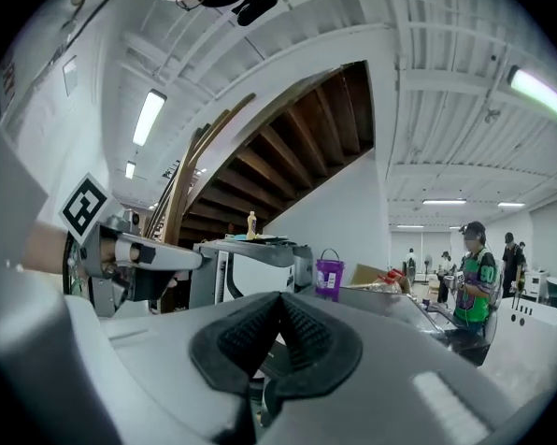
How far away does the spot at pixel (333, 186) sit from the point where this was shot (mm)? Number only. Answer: 1848
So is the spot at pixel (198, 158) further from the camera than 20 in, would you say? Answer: Yes
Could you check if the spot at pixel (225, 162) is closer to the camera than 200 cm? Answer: Yes
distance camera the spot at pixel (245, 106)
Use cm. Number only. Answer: 107.4
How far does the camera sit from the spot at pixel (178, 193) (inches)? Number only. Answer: 51.1
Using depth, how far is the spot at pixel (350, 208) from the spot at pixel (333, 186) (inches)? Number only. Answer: 15.7
